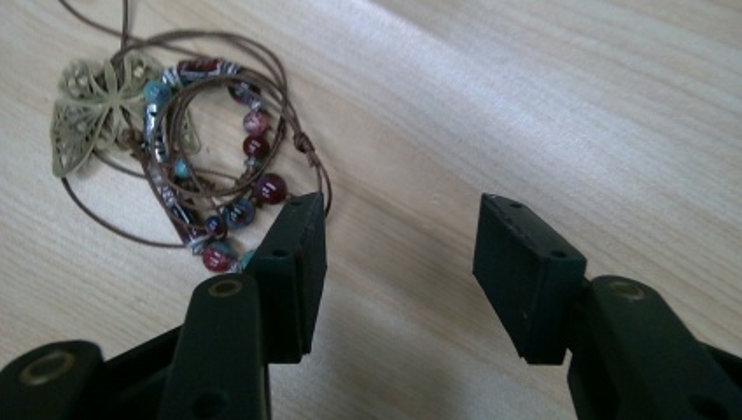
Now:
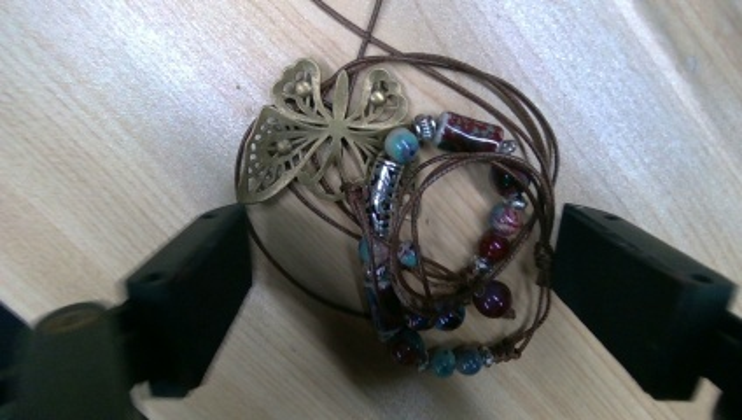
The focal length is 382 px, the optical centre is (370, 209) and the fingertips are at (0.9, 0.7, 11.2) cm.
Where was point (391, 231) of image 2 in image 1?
[167, 156]
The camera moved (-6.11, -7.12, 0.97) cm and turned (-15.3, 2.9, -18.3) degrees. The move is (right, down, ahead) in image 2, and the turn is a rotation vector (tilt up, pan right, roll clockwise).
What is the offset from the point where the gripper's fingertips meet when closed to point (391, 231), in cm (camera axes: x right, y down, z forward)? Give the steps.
In image 1: (167, 156)
Lens distortion: small
Corrected for the turn = (167, 156) rotated by (15.3, -2.9, 18.3) degrees = (167, -32)
Parallax in y = -32 - 231 = -263 px
Pixels from centre = -32 - 209 = -241 px
Depth = (focal length · move down - pixels from centre · move ahead) / parallax = (382 · (-7.12) - (-241) · 0.97) / (-263) = (-2719.84 - (-233.77)) / (-263) = -2486.07 / (-263) = 9.5 cm
Right of the camera = (x - centre x) · depth / focal length = (391 - 370) · 9.5 / 382 = 0.5 cm
Down from the camera = (y - centre y) · depth / focal length = (231 - 209) · 9.5 / 382 = 0.5 cm
From the fingertips = (right, down, depth) - fingertips = (0.5, 0.5, 9.5) - (0.9, 0.7, 11.2) = (-0.4, -0.2, -1.7) cm
Would closing now pinch that exact spot? yes
